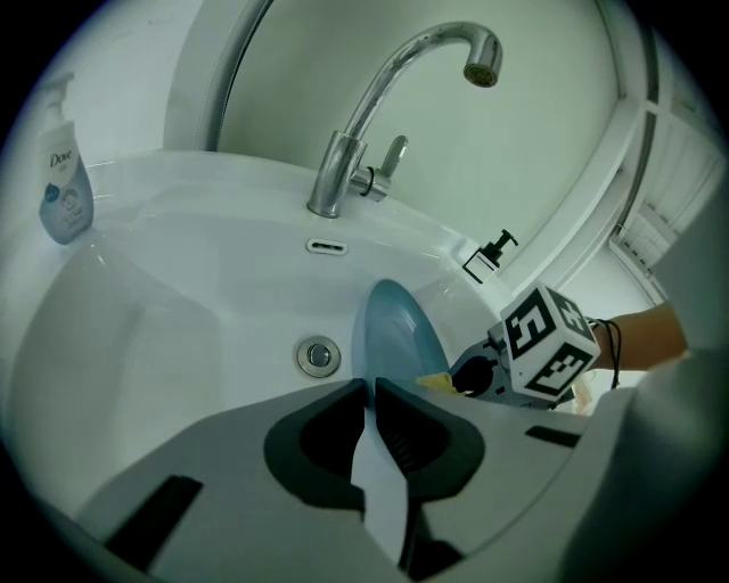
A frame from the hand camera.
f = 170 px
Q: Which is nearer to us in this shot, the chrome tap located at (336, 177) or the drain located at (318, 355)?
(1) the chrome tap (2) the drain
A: 1
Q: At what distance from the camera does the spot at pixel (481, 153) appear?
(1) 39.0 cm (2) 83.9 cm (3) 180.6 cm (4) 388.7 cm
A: 1
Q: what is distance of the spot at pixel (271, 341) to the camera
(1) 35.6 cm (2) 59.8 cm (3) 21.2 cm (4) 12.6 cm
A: 3
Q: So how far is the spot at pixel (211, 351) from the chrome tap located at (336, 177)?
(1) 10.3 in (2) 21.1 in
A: 1
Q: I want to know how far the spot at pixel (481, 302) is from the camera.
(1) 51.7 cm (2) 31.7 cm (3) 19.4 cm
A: 2
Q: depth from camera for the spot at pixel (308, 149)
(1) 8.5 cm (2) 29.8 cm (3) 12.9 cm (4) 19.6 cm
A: 2
